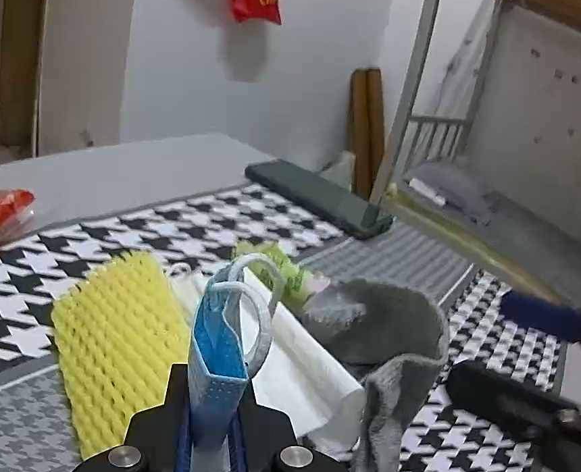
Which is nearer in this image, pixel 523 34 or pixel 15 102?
pixel 523 34

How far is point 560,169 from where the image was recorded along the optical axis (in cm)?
180.9

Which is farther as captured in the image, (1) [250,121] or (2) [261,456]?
(1) [250,121]

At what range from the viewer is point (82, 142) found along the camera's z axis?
4.780ft

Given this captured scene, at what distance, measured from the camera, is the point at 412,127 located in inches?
59.08

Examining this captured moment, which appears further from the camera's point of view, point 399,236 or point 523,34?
point 523,34

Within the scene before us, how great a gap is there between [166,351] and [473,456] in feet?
0.606

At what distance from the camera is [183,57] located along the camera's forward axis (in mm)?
1309

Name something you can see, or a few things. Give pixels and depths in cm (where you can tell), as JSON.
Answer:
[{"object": "yellow foam net", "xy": [113, 348]}, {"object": "grey sock", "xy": [395, 332], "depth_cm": 22.1}, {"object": "blue face mask", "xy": [218, 339], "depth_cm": 9.4}, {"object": "green packet", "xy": [284, 267]}]

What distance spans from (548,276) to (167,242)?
4.475ft

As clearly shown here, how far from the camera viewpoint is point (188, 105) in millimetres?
1430

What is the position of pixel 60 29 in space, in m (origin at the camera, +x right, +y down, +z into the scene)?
(-0.918, -0.908, 1.408)

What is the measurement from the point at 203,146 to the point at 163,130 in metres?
0.957

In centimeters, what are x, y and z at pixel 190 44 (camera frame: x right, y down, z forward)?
(-31.7, -67.2, 130.7)

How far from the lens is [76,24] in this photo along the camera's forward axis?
1317mm

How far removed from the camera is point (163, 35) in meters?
1.206

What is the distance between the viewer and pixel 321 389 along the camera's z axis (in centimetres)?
15.9

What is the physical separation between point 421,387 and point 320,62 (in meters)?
1.949
